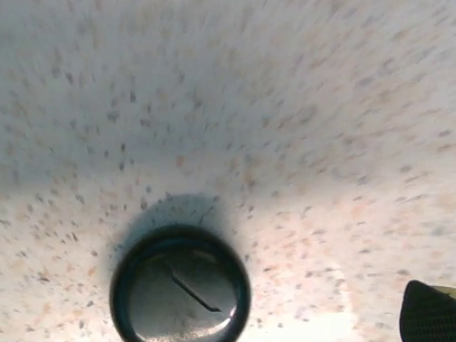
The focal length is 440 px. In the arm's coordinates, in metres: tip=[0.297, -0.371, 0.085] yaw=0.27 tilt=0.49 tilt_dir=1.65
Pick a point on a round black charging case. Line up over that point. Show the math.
Round black charging case: pixel (180, 295)
Going straight down, the gripper lands at: (177, 250)
Gap right in the image ≈ 0.001 m
Gap up in the image ≈ -0.016 m
Image right, in the arm's axes = (cos(yaw), sin(yaw)) = (cos(0.27), sin(0.27)) = (0.964, 0.267)
Image up, in the arm's axes = (-sin(yaw), cos(yaw)) = (-0.267, 0.964)
Move = gap right * image right + gap up * image up = 0.001 * (0.964, 0.267) + (-0.016) * (-0.267, 0.964) = (0.005, -0.015) m
Target = tip + move = (0.297, -0.371) + (0.005, -0.015) = (0.302, -0.386) m
Distance to move = sqrt(0.005^2 + (-0.015)^2) = 0.016 m
Already lined up (within 0.02 m)? 0.016 < 0.02, so yes
